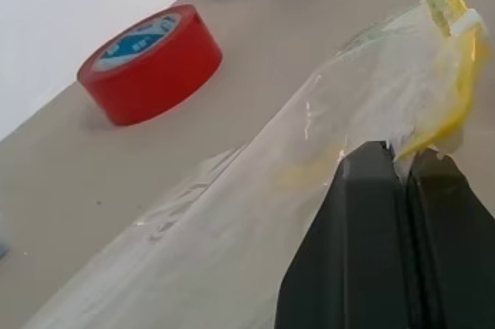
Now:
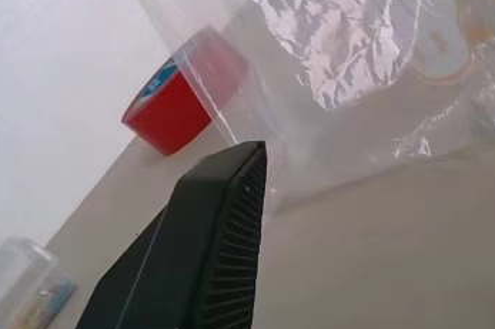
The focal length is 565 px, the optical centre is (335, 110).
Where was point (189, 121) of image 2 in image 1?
[156, 98]
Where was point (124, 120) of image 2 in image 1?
[81, 79]
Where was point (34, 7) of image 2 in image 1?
out of view
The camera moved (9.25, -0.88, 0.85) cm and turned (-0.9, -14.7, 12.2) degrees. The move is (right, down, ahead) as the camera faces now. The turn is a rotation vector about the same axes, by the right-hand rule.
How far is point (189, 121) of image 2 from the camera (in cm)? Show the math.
In image 1: (156, 98)
Lens distortion: small
Without the rotation = (156, 98) rotated by (0.9, 14.7, -12.2) degrees = (306, 111)
Parallax in x = 306 - 189 = 117 px
Pixels from centre = 306 - 335 = -29 px
Depth = (focal length · move right - pixels from centre · move ahead) / parallax = (565 · 9.25 - (-29) · 0.85) / 117 = (5226.25 - (-24.65)) / 117 = 5250.9 / 117 = 44.9 cm
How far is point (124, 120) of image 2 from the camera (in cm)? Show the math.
In image 1: (81, 79)
Lens distortion: small
Without the rotation = (81, 79) rotated by (0.9, 14.7, -12.2) degrees = (238, 108)
Parallax in x = 238 - 124 = 114 px
Pixels from centre = 238 - 335 = -97 px
Depth = (focal length · move right - pixels from centre · move ahead) / parallax = (565 · 9.25 - (-97) · 0.85) / 114 = (5226.25 - (-82.45)) / 114 = 5308.7 / 114 = 46.6 cm
